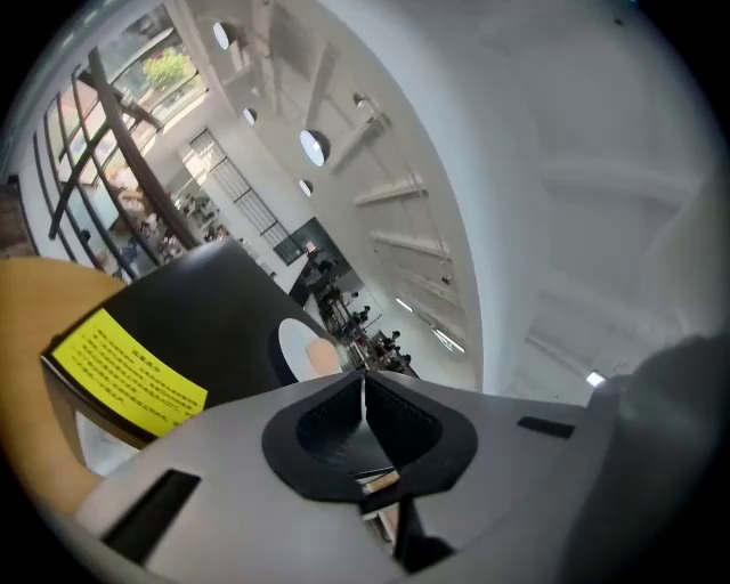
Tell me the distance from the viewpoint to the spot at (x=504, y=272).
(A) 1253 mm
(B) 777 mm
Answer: A
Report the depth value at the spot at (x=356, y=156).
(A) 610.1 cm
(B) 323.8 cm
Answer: B
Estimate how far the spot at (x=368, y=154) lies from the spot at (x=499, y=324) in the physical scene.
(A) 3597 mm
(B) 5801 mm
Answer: A
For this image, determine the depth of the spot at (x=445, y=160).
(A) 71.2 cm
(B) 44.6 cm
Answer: A
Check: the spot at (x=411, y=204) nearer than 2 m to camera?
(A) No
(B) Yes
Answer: A
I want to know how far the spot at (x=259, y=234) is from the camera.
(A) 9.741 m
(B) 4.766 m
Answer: B
